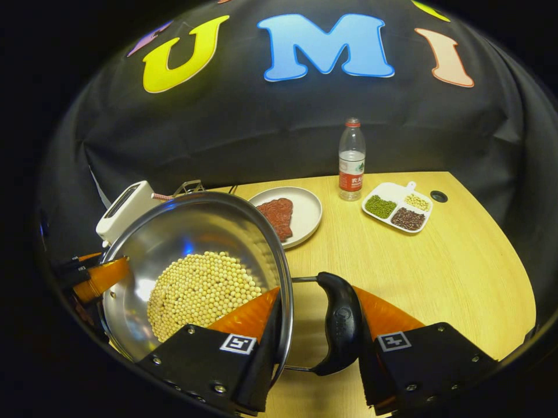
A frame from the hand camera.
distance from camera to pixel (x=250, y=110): 446 millimetres
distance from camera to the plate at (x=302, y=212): 454 millimetres
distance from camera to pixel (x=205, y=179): 617 millimetres
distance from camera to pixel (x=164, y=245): 225 millimetres
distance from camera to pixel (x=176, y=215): 222 millimetres
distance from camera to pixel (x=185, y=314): 160 millimetres
